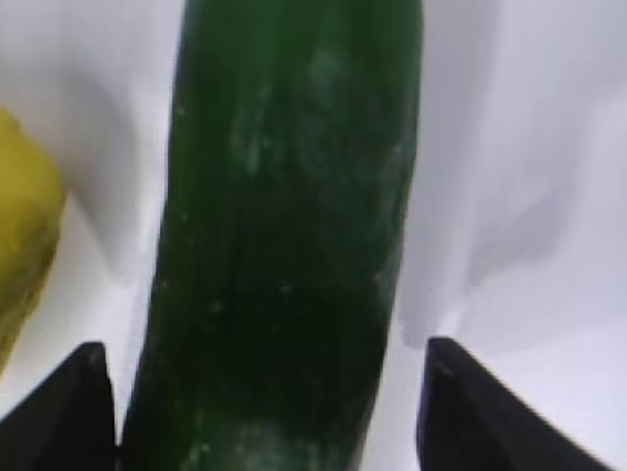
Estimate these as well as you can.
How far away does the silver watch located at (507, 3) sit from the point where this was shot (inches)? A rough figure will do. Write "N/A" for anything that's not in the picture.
N/A
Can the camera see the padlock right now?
no
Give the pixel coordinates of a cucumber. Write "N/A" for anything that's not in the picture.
(287, 279)
